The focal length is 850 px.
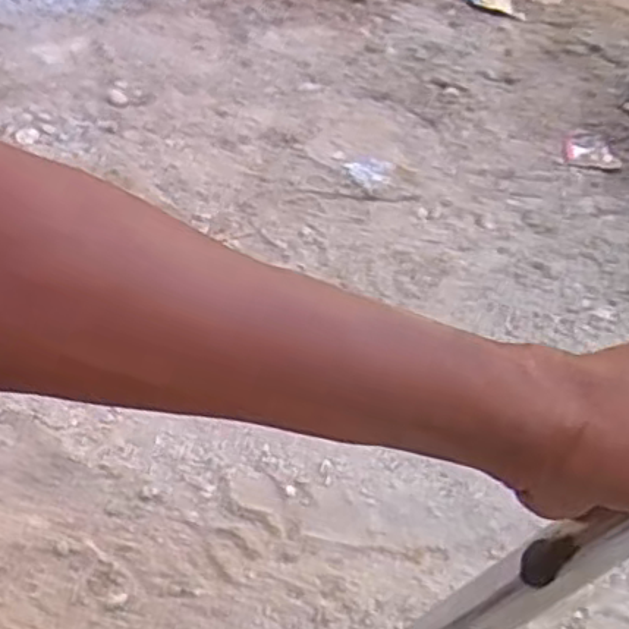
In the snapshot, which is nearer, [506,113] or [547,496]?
[547,496]

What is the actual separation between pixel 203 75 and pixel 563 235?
0.384m

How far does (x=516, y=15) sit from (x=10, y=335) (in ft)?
2.740

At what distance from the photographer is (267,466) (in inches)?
22.32

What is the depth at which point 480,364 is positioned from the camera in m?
0.284

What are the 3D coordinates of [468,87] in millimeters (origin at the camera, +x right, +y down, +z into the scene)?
(155, -230, 861)

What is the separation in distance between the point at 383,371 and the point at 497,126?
596 millimetres

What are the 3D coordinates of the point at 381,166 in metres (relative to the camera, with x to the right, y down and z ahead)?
(0.061, -0.134, 0.770)

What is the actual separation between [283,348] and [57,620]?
11.68 inches

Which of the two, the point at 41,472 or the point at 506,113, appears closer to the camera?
the point at 41,472

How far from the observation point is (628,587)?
21.76 inches

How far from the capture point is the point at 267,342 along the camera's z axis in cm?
28.7

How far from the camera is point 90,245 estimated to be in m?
0.273

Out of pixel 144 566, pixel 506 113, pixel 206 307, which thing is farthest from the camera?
pixel 506 113

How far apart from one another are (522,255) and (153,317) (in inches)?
19.40

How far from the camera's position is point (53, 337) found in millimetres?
277

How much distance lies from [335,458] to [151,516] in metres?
0.128

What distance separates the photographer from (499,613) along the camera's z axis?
375 mm

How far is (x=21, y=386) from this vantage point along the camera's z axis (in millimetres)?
302

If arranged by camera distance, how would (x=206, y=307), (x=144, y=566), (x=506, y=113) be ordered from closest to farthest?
(x=206, y=307), (x=144, y=566), (x=506, y=113)

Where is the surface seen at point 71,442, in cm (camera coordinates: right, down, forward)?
(-16.1, 8.4, 55.7)

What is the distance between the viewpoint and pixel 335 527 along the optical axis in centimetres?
55.2

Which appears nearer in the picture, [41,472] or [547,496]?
[547,496]
